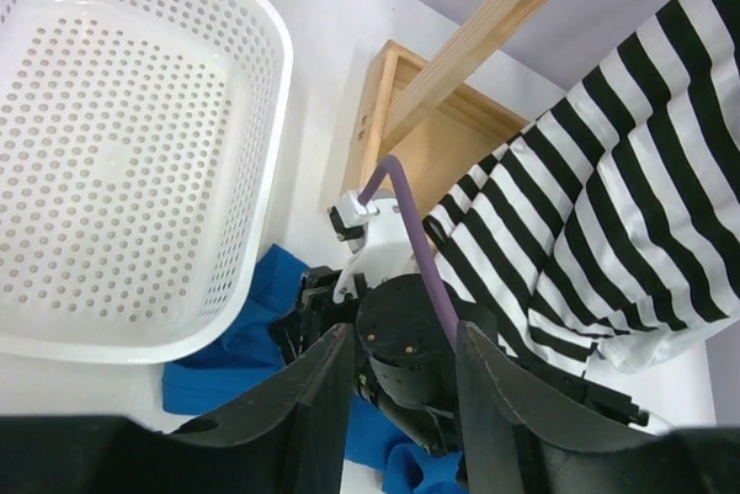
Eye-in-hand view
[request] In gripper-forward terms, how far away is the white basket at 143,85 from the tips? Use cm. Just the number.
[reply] 34.0
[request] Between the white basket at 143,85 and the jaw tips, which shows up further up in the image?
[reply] the white basket at 143,85
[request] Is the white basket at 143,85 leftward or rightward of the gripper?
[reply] left
